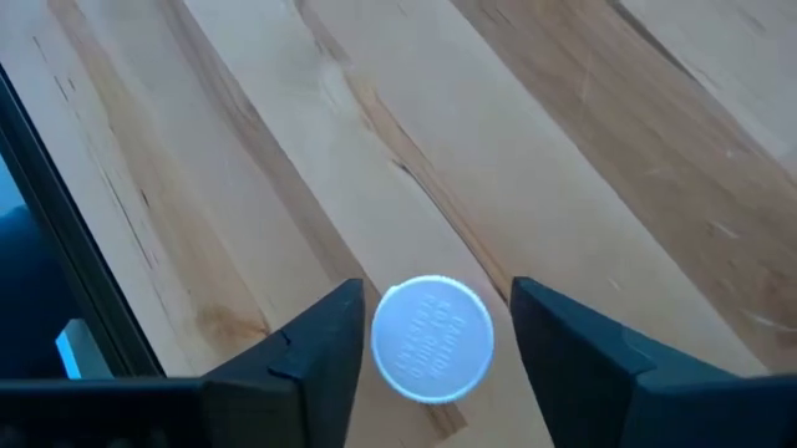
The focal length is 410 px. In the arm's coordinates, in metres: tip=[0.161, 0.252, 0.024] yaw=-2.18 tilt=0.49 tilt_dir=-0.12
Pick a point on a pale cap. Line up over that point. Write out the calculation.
Pale cap: pixel (432, 339)
Going straight down, the gripper lands at: (445, 293)
Offset right in the picture: about 0.001 m
Offset up in the picture: about -0.008 m
Picture right, in the arm's axes = (cos(yaw), sin(yaw)) = (cos(-2.18), sin(-2.18)) = (-0.572, -0.820)
Picture up, in the arm's axes = (-sin(yaw), cos(yaw)) = (0.820, -0.572)
Move = offset right * picture right + offset up * picture up = 0.001 * (-0.572, -0.820) + (-0.008) * (0.820, -0.572) = (-0.007, 0.004) m
Target = tip + move = (0.161, 0.252) + (-0.007, 0.004) = (0.154, 0.256) m
Length of the move = sqrt((-0.007)^2 + 0.004^2) = 0.008 m
Lined up already (within 0.02 m)? 0.008 < 0.02, so yes
